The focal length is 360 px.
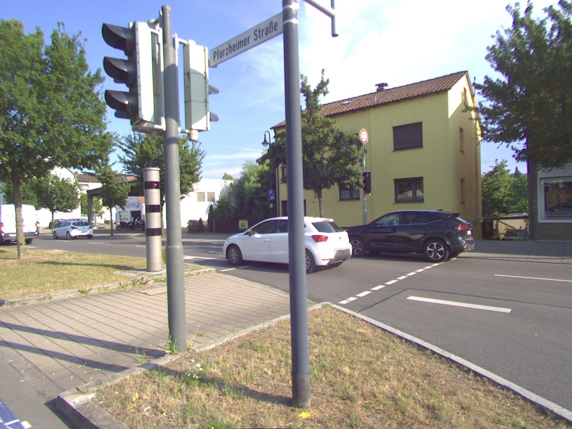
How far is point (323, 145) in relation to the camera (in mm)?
16584

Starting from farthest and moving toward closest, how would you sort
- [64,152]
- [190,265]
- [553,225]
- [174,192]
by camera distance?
[553,225] → [64,152] → [190,265] → [174,192]

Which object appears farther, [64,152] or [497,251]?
[497,251]

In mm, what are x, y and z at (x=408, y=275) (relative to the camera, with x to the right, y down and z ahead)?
(2875, 1409, 8603)

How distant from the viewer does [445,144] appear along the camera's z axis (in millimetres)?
17832

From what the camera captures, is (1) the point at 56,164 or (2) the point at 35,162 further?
(1) the point at 56,164

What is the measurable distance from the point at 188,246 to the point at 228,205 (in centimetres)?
1299

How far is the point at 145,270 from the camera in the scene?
929 centimetres

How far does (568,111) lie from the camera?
12219 millimetres

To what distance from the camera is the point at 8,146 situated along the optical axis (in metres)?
10.1

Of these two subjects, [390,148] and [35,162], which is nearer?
[35,162]

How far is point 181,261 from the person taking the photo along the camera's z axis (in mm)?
12159

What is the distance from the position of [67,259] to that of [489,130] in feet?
51.1

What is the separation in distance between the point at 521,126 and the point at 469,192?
9.46 metres

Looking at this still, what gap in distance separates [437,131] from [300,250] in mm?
12350

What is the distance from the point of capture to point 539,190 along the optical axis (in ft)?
52.0

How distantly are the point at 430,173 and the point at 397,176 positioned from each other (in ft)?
5.41

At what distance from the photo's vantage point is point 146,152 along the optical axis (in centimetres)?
2352

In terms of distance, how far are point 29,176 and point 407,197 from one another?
2031 centimetres

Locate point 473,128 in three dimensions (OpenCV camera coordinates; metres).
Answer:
(11.82, -5.31, 23.25)

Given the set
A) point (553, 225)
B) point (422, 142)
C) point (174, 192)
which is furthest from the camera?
point (422, 142)

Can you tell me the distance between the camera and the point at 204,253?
14975 millimetres

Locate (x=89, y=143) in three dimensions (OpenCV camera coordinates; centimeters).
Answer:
(-642, -226, 1133)
